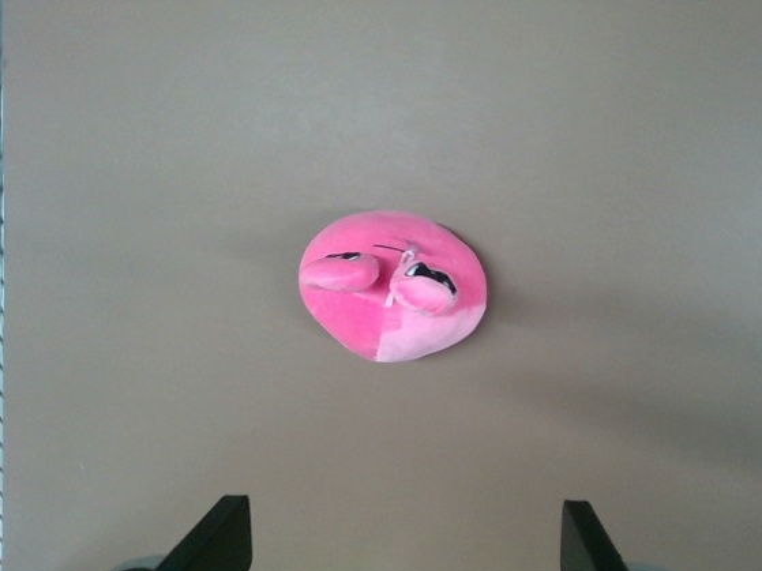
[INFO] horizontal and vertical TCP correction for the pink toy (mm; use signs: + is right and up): [-25, 76]
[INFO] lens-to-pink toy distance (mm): 414
